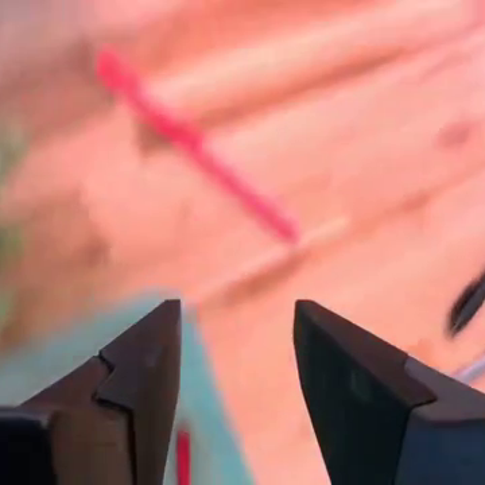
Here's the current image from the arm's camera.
Query: gripper has to go left to reach the pink pencil seen at x=119, y=78? (Y/N)
Result: Y.
Query: Vertically, in the gripper's view, how far is the pink pencil seen at x=119, y=78 from the jaws' center line in inches?
Result: Up 2.4 in.
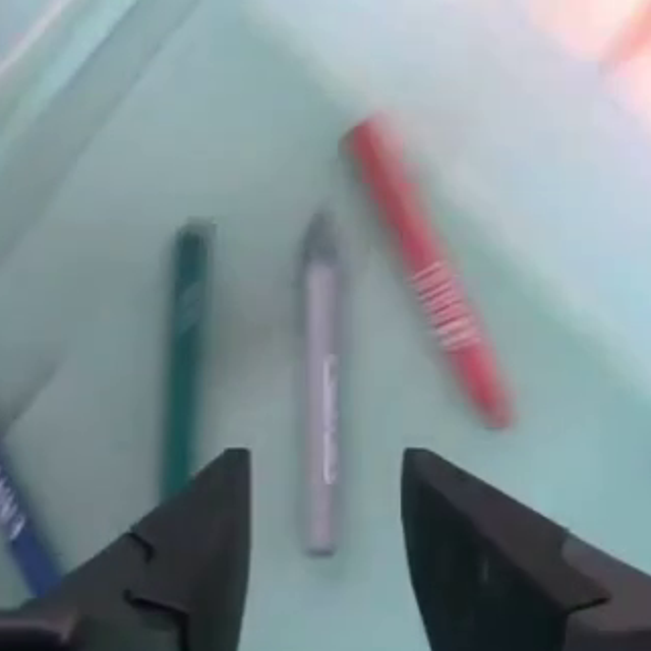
Query: gripper has to go left to reach the green pencil? (Y/N)
Result: Y.
Query: Vertically, in the gripper's view, how far is the green pencil from the jaws' center line in inches?
Result: Up 0.5 in.
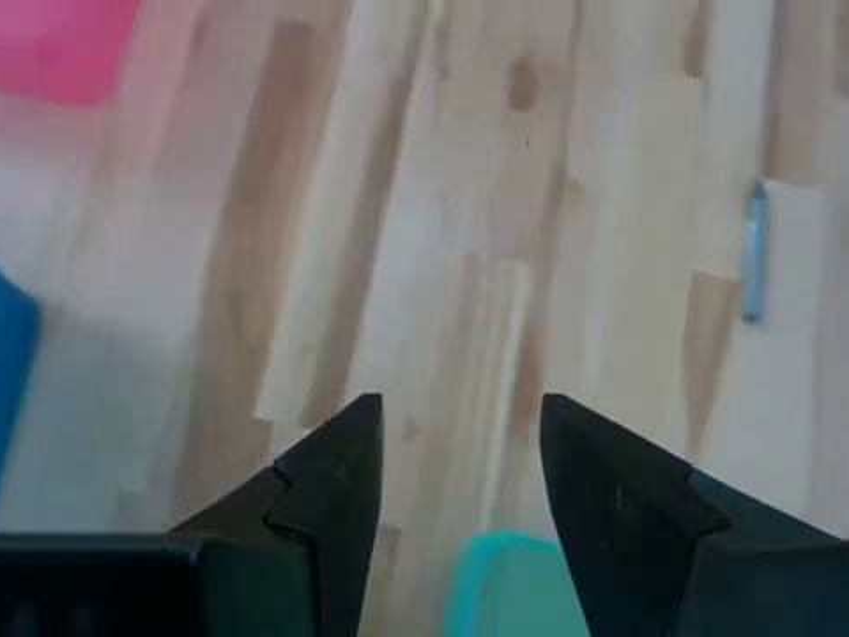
Query: gripper has to go left to reach the blue pen? (Y/N)
Result: N.
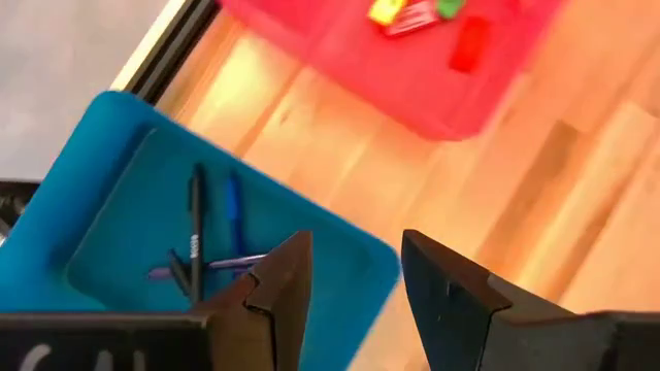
Query: gripper has to go left to reach the blue bin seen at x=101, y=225? (Y/N)
Result: Y.
